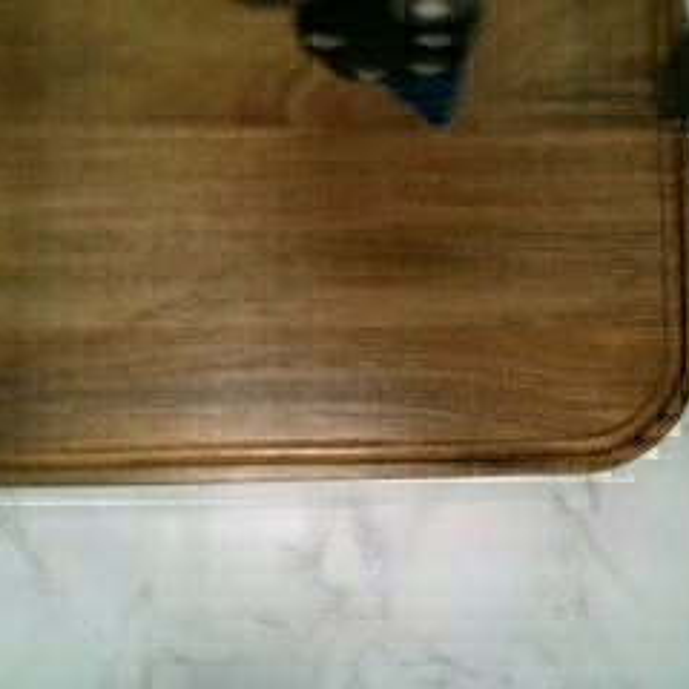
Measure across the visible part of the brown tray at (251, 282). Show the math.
Actual size ≈ 18.2 cm
Opposite edges: (295, 53), (295, 477)
Apparent size = 477 − 53 = 424 px
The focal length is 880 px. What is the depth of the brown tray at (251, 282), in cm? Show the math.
Distance = focal length × actual size / apparent size = 880 × 18.2 / 424 = 37.8 cm
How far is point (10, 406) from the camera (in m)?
0.359
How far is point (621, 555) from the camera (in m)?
0.384
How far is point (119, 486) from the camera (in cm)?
37.2
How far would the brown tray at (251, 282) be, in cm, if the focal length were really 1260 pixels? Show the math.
Distance = focal length × actual size / apparent size = 1260 × 18.2 / 424 = 54.1 cm
